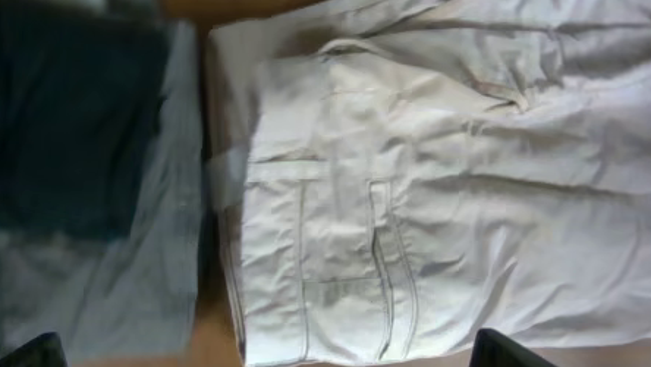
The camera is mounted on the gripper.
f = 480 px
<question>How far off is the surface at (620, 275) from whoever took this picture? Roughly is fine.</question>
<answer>0.35 metres from the camera.</answer>
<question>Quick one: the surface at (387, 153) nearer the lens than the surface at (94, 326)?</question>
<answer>no</answer>
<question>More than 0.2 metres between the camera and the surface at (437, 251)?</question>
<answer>yes</answer>
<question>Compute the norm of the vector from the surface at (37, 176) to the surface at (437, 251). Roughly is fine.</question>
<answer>About 0.25 metres apart.</answer>
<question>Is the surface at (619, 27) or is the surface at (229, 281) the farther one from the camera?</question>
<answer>The surface at (619, 27) is the farther one.</answer>
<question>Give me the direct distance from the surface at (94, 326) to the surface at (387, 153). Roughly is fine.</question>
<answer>roughly 0.22 metres</answer>
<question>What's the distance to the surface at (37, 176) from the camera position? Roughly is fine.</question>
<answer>0.24 metres or so.</answer>
